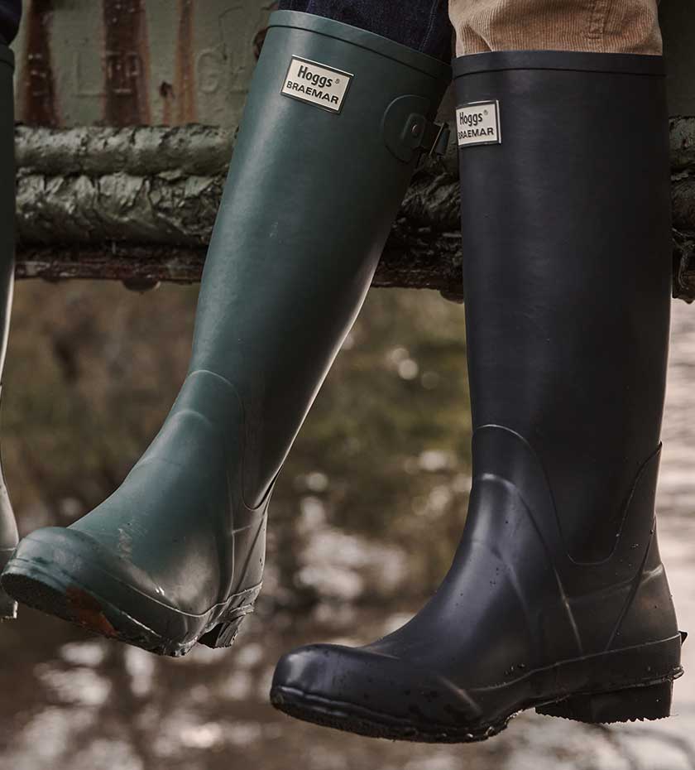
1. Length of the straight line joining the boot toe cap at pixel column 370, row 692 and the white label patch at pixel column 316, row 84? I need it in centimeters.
39.8 cm
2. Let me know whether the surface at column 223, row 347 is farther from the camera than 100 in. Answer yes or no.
No
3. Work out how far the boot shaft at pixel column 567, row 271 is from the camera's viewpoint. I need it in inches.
43.7 in
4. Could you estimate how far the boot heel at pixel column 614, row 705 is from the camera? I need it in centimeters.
113.8 cm
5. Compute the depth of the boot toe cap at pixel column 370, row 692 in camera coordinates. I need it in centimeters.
104.7 cm
